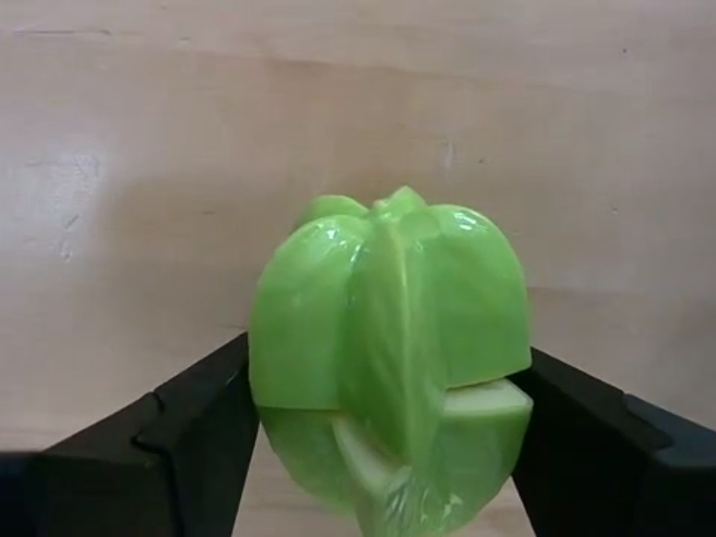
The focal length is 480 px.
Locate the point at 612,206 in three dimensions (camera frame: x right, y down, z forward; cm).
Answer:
(5.8, -1.4, 11.3)

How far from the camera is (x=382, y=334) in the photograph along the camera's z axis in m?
0.077

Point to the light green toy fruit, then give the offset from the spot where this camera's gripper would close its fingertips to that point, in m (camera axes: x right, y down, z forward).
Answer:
[388,379], offset (0.000, -0.002, -0.033)

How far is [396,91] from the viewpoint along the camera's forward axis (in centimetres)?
10.2

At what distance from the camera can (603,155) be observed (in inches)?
4.30

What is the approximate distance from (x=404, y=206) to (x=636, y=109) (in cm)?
6.0

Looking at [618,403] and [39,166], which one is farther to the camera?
[39,166]

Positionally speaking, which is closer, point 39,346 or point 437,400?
point 437,400

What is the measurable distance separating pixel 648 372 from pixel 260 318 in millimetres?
102

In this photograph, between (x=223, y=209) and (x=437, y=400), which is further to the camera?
(x=223, y=209)

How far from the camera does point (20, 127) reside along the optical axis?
97mm

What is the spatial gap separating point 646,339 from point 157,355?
12.1cm

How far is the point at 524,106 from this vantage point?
0.105 meters

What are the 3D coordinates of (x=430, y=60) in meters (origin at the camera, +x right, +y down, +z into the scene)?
(0.015, -0.043, 0.101)

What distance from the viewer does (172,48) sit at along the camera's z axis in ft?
0.316

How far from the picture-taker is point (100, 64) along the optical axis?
96 mm

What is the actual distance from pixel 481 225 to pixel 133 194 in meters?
0.073

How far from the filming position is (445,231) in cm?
8.1
